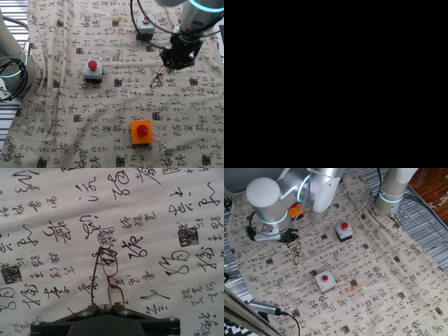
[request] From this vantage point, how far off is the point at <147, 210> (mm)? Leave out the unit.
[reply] 343
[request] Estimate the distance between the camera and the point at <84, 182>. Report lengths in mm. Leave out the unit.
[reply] 338
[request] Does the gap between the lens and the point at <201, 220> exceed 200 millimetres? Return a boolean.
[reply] True
